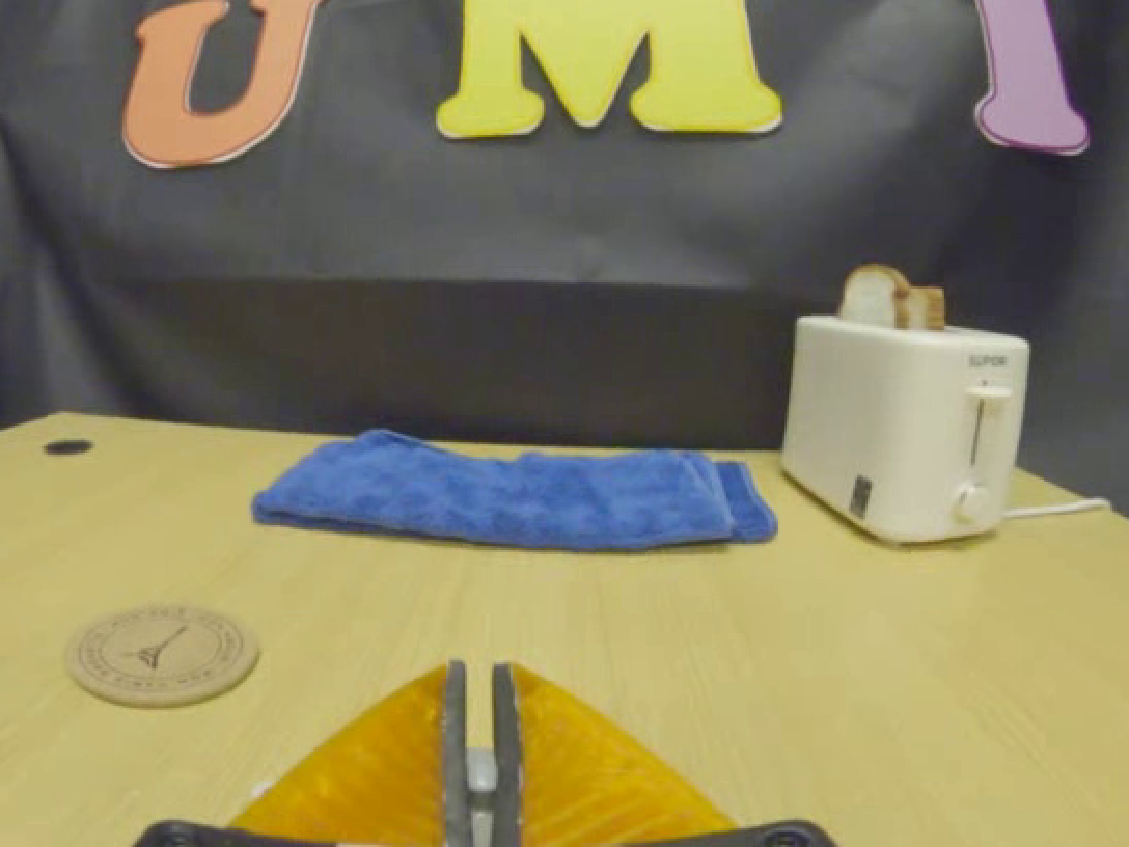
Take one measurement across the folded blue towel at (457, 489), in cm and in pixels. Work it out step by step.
True size: about 36.9 cm
Edge pixels: (278, 478), (771, 511)
Size in pixels = sqrt((771 - 278)^2 + (511 - 478)^2) = 494 px
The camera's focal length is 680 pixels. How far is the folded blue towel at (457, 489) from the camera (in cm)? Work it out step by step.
Depth = focal length * true size / size in pixels = 680 * 36.9 / 494 = 50.8 cm
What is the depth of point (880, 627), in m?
0.299
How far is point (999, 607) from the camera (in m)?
0.296
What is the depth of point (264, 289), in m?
0.766
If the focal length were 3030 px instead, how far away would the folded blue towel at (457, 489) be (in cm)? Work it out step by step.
Depth = focal length * true size / size in pixels = 3030 * 36.9 / 494 = 226.3 cm
